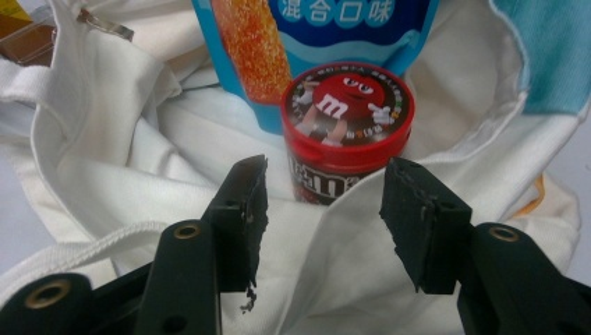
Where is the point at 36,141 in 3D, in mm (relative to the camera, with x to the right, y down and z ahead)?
(-112, -11, 131)

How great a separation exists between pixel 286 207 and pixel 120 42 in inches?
7.12

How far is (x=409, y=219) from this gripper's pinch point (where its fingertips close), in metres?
0.038

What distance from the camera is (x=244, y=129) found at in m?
0.247

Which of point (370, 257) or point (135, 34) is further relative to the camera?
point (135, 34)

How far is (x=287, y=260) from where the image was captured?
14.1cm

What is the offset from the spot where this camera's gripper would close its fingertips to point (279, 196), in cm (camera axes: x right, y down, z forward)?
(-1.9, 1.3, 9.3)

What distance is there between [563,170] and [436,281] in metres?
0.190

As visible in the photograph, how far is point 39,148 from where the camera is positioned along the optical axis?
0.132 meters

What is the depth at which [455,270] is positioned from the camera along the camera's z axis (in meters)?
0.074

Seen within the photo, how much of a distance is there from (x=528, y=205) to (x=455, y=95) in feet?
0.253

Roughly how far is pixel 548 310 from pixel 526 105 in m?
0.099

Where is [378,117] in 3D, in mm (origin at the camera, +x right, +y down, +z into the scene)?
(37, -22, 135)

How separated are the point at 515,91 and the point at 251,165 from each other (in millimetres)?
97

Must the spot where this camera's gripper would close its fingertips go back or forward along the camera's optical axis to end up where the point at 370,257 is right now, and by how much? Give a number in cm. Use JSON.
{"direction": "forward", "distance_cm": 2.4}

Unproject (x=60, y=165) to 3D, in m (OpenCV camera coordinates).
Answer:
(-0.123, -0.001, 0.158)

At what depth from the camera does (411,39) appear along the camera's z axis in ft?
0.563

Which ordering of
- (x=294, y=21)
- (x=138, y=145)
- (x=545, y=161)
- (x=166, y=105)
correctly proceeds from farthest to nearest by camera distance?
(x=166, y=105) > (x=138, y=145) > (x=294, y=21) > (x=545, y=161)

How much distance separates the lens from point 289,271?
13.8cm

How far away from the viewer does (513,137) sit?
0.390 feet

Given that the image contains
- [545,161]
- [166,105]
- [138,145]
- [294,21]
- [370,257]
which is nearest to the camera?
[545,161]

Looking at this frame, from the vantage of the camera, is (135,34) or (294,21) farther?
(135,34)

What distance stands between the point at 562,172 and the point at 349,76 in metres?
0.162

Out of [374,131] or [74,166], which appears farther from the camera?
[74,166]

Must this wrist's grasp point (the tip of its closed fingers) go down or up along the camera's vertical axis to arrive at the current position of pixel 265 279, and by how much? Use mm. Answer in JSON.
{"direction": "down", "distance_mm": 44}

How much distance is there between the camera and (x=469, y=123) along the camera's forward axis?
0.190 metres

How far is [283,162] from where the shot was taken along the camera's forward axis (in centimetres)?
22.4
